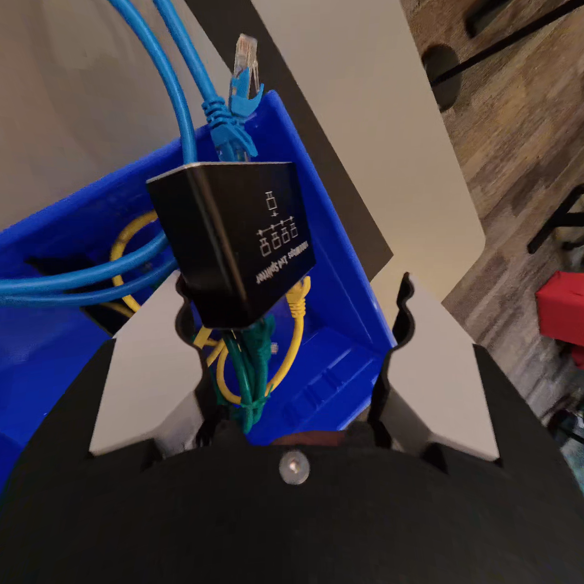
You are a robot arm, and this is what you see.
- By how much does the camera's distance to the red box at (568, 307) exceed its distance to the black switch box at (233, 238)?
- About 156 cm.
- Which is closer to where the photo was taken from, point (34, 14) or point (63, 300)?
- Point (63, 300), by the look of it.
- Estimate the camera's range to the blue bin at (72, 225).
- 12 cm from the camera.
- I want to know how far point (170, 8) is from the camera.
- 11 cm or so.
